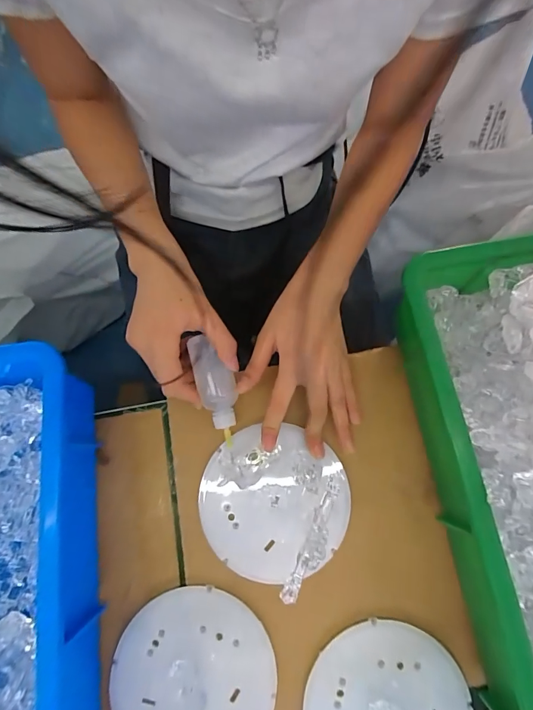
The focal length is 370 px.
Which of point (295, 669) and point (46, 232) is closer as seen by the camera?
point (295, 669)

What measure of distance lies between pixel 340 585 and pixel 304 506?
0.243ft

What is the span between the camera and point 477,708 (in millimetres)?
296

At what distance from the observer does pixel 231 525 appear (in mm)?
329

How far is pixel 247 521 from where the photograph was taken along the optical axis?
1.074 feet

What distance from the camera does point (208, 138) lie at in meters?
0.351

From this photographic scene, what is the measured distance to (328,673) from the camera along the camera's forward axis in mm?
303

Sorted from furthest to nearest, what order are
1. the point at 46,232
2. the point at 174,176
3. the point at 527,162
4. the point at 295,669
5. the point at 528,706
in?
the point at 46,232, the point at 527,162, the point at 174,176, the point at 295,669, the point at 528,706

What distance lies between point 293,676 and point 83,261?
0.861 m

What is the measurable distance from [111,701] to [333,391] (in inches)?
12.18

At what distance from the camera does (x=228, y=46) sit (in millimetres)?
243

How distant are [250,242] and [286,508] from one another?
1.135ft

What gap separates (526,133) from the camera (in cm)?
67.6

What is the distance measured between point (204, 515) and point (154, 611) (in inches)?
3.33

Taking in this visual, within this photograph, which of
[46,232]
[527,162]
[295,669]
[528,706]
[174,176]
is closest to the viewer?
[528,706]

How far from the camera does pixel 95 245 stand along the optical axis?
87.5cm

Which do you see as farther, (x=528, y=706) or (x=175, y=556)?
(x=175, y=556)

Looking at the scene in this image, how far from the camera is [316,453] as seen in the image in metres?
0.333

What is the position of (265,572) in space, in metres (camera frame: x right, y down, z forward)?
(-0.001, 0.186, 0.320)

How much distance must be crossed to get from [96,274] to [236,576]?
2.644 feet

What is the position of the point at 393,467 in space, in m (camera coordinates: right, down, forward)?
(0.115, 0.102, 0.340)

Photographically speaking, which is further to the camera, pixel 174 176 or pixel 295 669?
pixel 174 176

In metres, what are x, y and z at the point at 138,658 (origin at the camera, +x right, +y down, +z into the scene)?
(-0.104, 0.247, 0.304)
